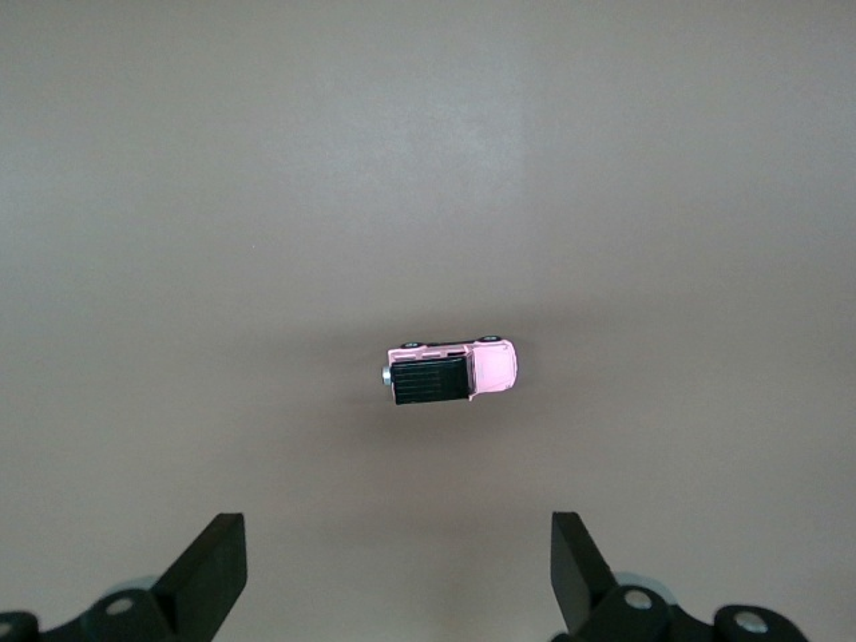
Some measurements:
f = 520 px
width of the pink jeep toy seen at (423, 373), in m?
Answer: Somewhere near 0.052 meters.
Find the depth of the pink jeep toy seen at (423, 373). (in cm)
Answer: About 46.0 centimeters from the camera.
